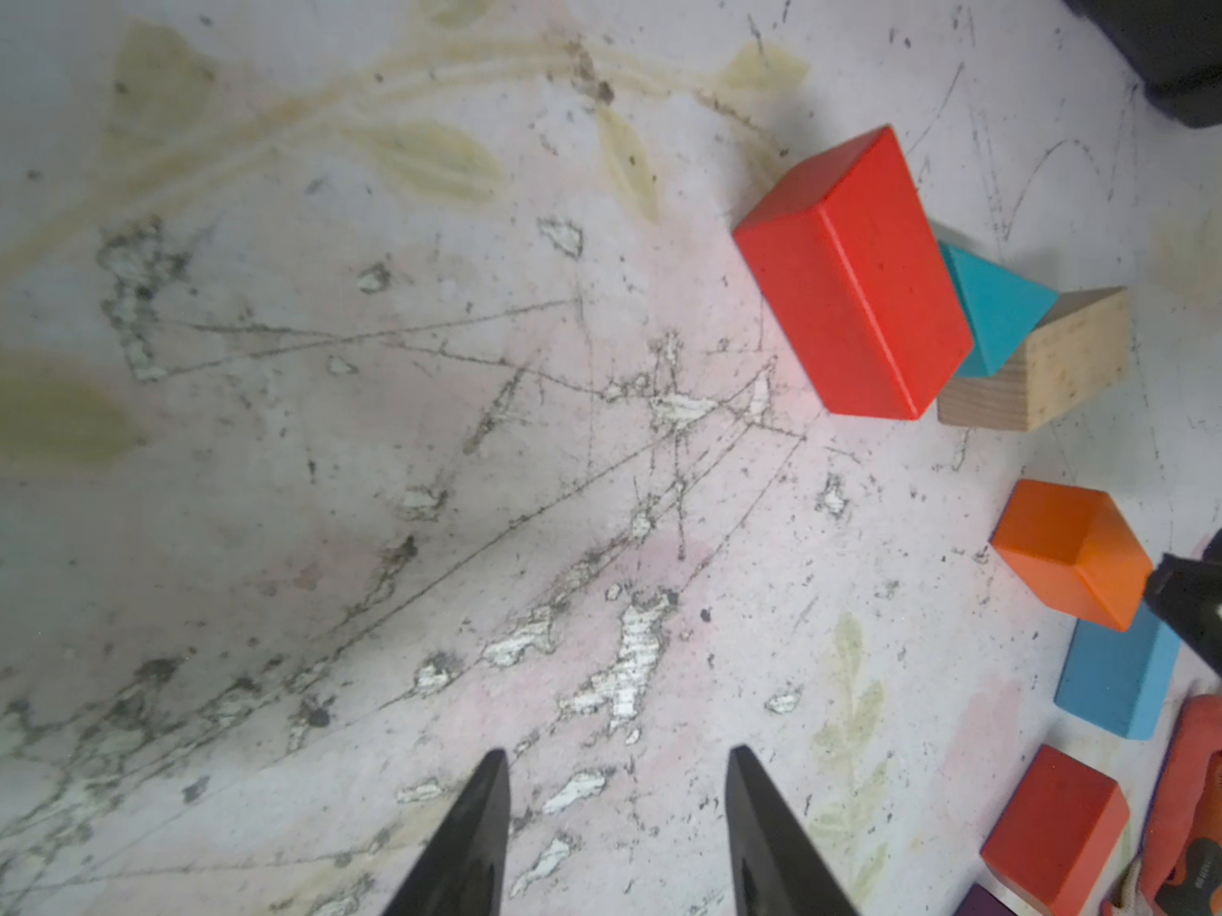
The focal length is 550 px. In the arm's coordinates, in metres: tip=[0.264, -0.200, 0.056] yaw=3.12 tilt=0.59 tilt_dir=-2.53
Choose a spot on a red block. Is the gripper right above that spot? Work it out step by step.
Red block: at (837, 244)
Going straight down, the gripper lands at: (536, 672)
Error right in the image ~ 0.059 m
Error up in the image ~ 0.092 m
Image right, in the arm's axes = (cos(yaw), sin(yaw)) = (cos(3.12), sin(3.12)) = (-1.000, 0.022)
Image up, in the arm's axes = (-sin(yaw), cos(yaw)) = (-0.022, -1.000)
Move = error right * image right + error up * image up = 0.059 * (-1.000, 0.022) + 0.092 * (-0.022, -1.000) = (-0.061, -0.091) m
Goal = tip + move = (0.264, -0.200) + (-0.061, -0.091) = (0.203, -0.291) m
Length of the move = sqrt((-0.061)**2 + (-0.091)**2) = 0.110 m
Lined up (within 0.02 m)? 0.110 >= 0.02, so no
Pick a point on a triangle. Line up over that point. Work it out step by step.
Triangle: at (1004, 305)
Going straight down, the gripper lands at: (536, 672)
Error right in the image ~ 0.124 m
Error up in the image ~ 0.085 m
Image right, in the arm's axes = (cos(yaw), sin(yaw)) = (cos(3.12), sin(3.12)) = (-1.000, 0.022)
Image up, in the arm's axes = (-sin(yaw), cos(yaw)) = (-0.022, -1.000)
Move = error right * image right + error up * image up = 0.124 * (-1.000, 0.022) + 0.085 * (-0.022, -1.000) = (-0.126, -0.082) m
Goal = tip + move = (0.264, -0.200) + (-0.126, -0.082) = (0.138, -0.282) m
Length of the move = sqrt((-0.126)**2 + (-0.082)**2) = 0.150 m
Already lined up (within 0.02 m)? 0.150 >= 0.02, so no
